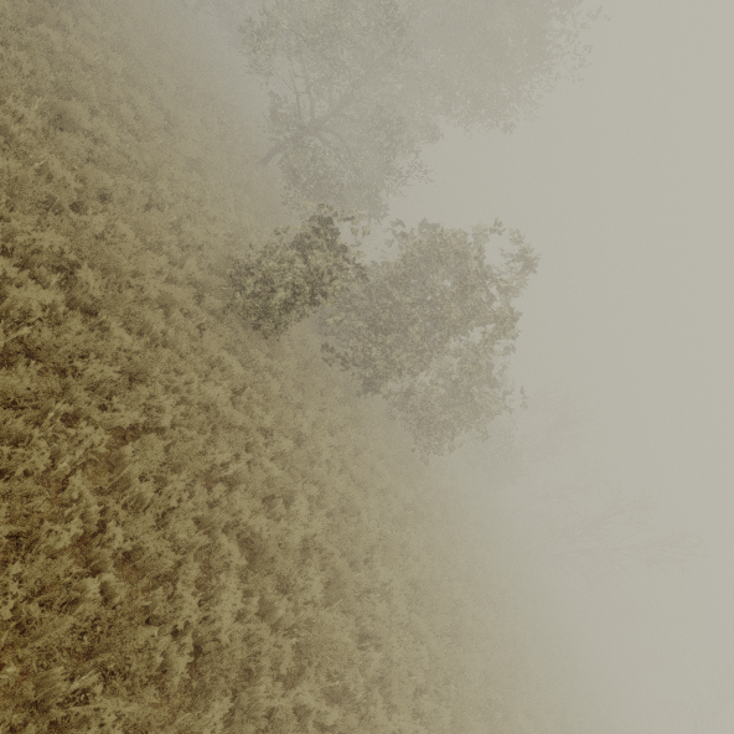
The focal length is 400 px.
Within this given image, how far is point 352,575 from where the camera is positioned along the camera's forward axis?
8.15 metres

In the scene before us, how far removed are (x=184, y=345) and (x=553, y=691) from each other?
71.5ft

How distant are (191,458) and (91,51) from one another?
38.7 feet

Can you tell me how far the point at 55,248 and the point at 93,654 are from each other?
5520 millimetres

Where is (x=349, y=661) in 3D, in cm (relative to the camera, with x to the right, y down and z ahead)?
(-30, 500, 659)

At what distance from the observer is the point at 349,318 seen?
1464 centimetres

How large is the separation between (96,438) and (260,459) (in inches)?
139

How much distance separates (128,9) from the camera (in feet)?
53.3

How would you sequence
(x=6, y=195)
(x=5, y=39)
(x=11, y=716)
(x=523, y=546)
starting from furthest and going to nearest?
(x=523, y=546) → (x=5, y=39) → (x=6, y=195) → (x=11, y=716)

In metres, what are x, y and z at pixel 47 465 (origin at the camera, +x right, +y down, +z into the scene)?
(-3.50, 1.08, 4.36)

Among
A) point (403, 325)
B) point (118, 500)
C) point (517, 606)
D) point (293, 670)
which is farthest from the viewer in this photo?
point (517, 606)

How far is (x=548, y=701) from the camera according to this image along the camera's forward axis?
47.9 feet

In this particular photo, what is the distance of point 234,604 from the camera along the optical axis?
5.67 m

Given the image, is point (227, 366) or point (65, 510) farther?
point (227, 366)

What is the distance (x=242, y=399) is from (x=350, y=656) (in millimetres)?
5330

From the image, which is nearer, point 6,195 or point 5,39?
point 6,195

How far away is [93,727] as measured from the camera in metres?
3.43

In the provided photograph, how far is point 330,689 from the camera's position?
6604mm

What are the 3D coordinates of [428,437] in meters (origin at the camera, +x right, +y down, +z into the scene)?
(2.49, 2.85, 16.00)

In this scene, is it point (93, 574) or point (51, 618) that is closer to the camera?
point (51, 618)

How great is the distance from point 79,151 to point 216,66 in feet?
81.1

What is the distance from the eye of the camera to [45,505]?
434cm
